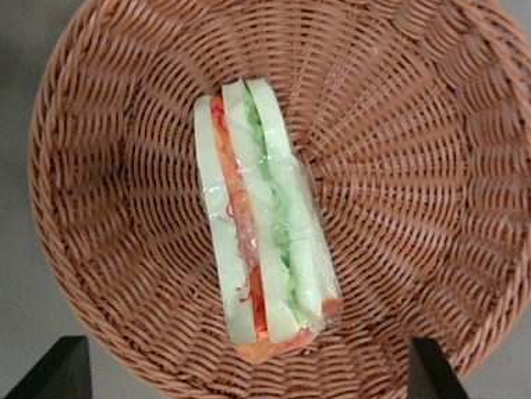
direction to move the basket @ (x=457, y=109) to reach the sandwich, left or right: left
Vertical direction of the sandwich from the basket @ (x=457, y=109) in the frame: down
